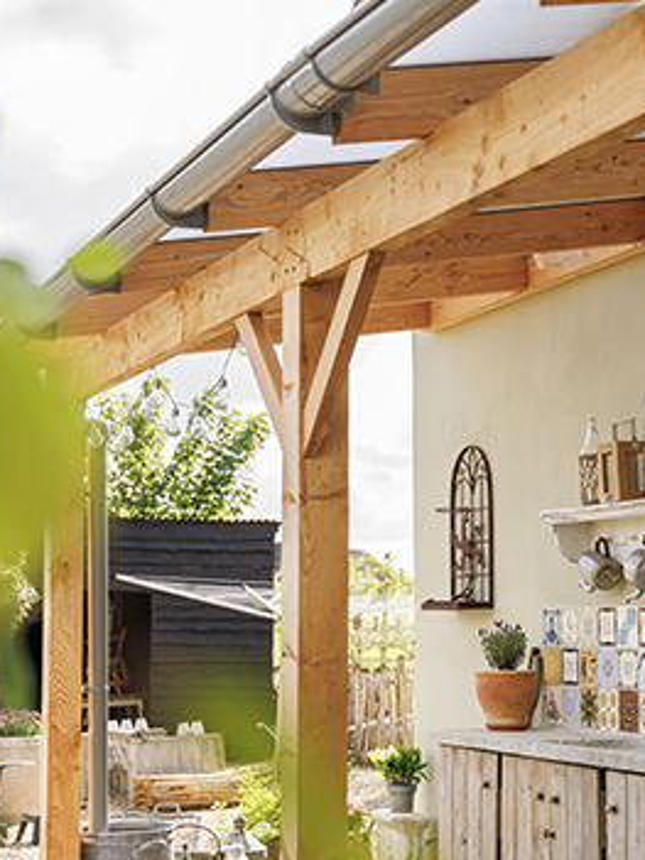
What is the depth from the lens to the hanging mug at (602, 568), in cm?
537.9
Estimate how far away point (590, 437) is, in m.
5.500
